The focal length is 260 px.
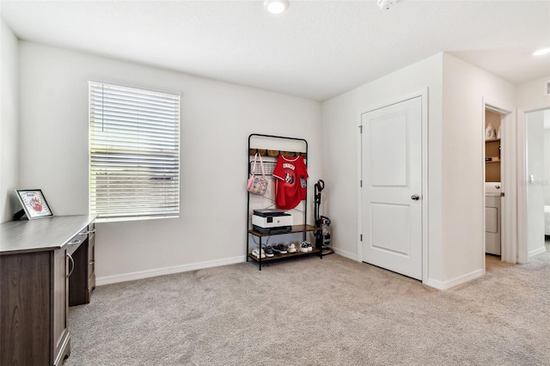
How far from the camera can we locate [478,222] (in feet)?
10.0

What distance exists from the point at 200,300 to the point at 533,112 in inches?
187

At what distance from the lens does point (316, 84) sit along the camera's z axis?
3.64 m

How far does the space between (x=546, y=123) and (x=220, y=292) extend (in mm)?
7543

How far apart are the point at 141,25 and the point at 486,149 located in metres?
5.19

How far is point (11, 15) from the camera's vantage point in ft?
7.04

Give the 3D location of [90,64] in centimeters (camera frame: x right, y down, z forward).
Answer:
(-194, -124, 278)

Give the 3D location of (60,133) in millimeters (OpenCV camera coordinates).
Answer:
(-2150, -495, 2656)

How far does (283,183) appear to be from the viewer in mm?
3812

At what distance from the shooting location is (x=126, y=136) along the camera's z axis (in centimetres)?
295

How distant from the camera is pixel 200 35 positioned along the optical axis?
2.41 meters

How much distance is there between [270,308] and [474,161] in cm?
279

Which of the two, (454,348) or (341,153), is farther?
(341,153)

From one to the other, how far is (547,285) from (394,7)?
128 inches

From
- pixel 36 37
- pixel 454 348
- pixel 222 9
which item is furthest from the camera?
pixel 36 37

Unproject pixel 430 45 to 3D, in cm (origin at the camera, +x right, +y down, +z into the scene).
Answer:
(152, -134, 258)

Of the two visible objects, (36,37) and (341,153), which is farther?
(341,153)

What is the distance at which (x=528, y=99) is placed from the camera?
3.48 meters

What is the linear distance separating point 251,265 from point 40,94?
9.50ft

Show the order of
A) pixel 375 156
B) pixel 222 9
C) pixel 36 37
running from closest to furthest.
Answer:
pixel 222 9 < pixel 36 37 < pixel 375 156

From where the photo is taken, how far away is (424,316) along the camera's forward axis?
2145 mm

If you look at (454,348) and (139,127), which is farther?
(139,127)

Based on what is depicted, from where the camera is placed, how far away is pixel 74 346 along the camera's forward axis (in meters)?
1.75
